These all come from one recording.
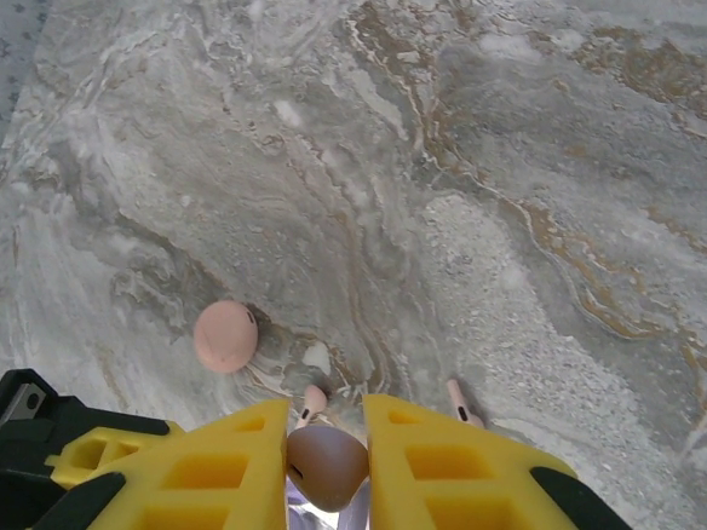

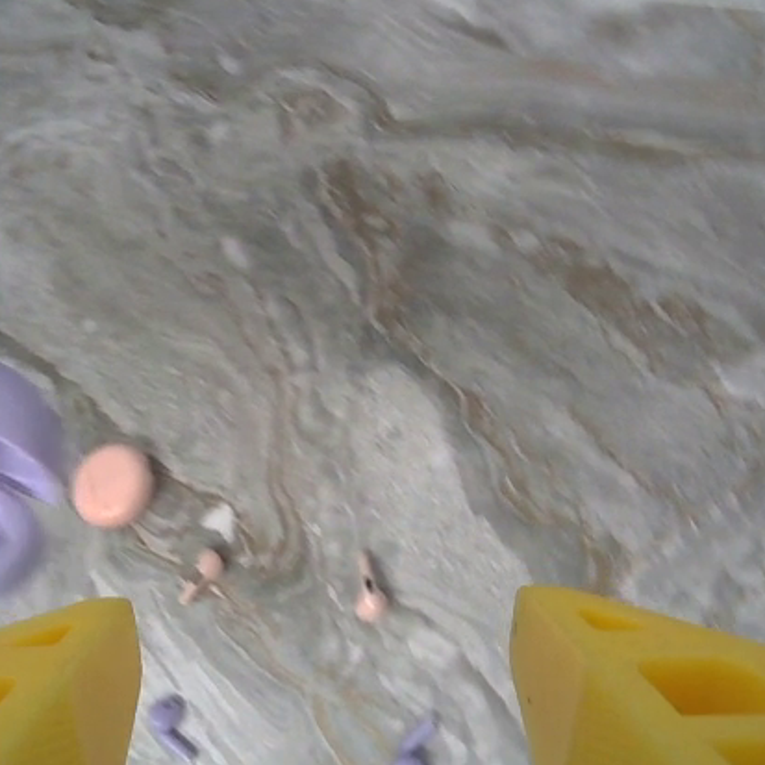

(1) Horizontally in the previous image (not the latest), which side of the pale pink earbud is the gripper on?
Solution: left
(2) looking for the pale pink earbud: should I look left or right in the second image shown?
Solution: left
